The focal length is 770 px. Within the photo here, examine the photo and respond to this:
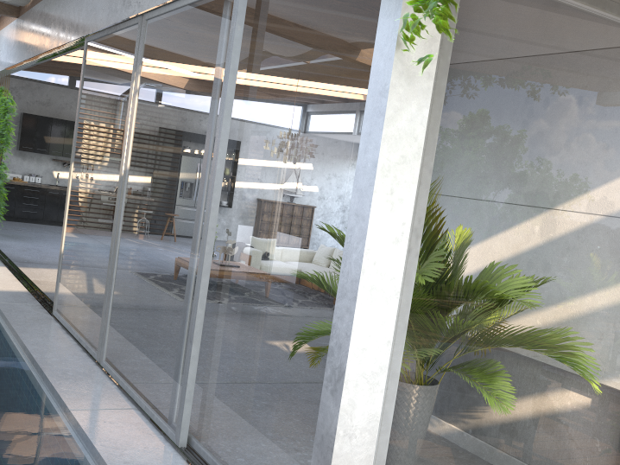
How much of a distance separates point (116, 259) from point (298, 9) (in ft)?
9.25

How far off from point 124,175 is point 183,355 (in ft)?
6.27

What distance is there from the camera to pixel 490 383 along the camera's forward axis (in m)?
3.50

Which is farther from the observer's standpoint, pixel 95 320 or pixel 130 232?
pixel 95 320

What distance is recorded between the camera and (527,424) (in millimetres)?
3650

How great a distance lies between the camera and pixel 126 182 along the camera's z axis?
5870 millimetres

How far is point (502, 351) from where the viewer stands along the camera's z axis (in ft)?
11.5

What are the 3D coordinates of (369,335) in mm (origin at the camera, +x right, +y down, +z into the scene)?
(237, 414, 3055)

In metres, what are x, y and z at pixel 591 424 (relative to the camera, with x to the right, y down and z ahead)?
(1.44, 0.98, 3.88)

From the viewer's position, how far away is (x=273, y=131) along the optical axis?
157 inches

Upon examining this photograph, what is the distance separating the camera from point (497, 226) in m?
3.40

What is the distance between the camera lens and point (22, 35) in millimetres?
10704

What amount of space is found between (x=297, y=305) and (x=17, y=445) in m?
1.95

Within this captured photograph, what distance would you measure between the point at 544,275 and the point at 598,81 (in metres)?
0.94

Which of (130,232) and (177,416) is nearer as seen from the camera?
(177,416)

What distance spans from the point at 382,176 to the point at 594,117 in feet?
4.15

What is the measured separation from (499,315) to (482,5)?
1.35 metres

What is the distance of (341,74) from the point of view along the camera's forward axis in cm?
346

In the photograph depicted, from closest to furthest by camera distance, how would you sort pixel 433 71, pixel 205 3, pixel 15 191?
pixel 433 71
pixel 205 3
pixel 15 191

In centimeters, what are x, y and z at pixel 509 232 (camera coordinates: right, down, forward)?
(90, 0, 344)

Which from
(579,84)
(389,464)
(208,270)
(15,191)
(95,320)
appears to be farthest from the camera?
(15,191)

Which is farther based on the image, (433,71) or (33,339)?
(33,339)

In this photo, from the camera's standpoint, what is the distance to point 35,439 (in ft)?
14.6
